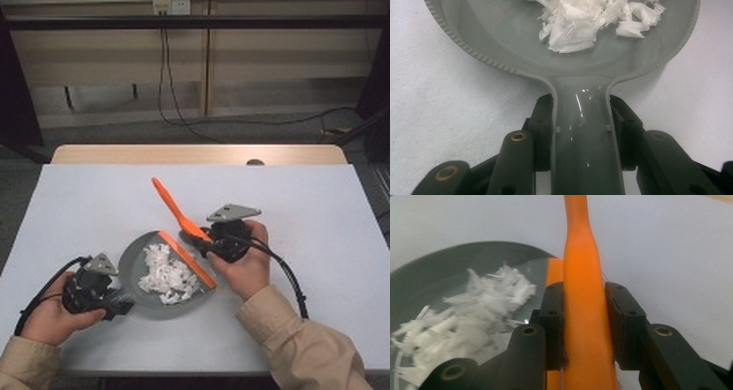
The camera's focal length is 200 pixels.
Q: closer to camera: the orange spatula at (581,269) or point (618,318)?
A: point (618,318)
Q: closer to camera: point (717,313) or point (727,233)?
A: point (717,313)
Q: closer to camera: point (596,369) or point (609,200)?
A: point (596,369)
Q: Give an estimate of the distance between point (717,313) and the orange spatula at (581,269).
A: 12.6 cm
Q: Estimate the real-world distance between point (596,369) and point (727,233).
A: 23.8 cm
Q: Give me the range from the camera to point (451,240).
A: 24.6 cm
